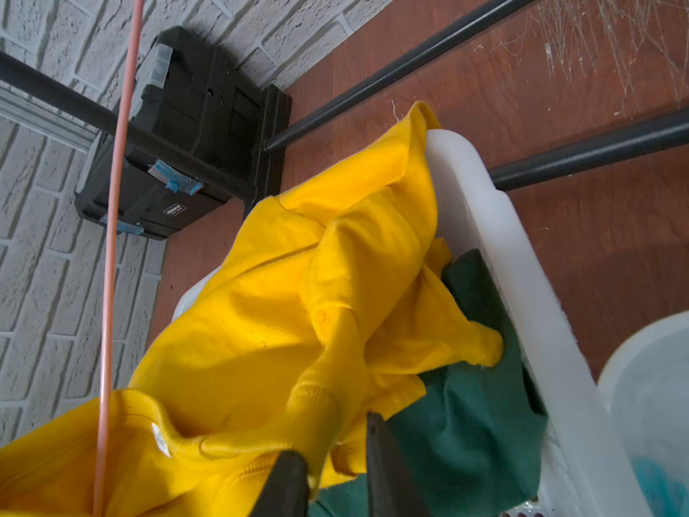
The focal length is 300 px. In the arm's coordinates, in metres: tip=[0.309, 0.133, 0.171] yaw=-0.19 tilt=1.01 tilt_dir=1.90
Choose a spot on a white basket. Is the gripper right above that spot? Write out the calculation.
White basket: at (590, 495)
Spot straight below the gripper: (447, 413)
Offset right in the image ≈ 0.057 m
Offset up in the image ≈ -0.017 m
Image right, in the arm's axes = (cos(yaw), sin(yaw)) = (cos(-0.19), sin(-0.19)) = (0.982, -0.189)
Image up, in the arm's axes = (-sin(yaw), cos(yaw)) = (0.189, 0.982)
Move = offset right × image right + offset up × image up = 0.057 × (0.982, -0.189) + (-0.017) × (0.189, 0.982) = (0.053, -0.027) m
New position = tip + move = (0.309, 0.133) + (0.053, -0.027) = (0.362, 0.106) m
Distance to move = √(0.053² + (-0.027)²) = 0.059 m
Lined up (within 0.02 m)? 0.059 ≥ 0.02, so no
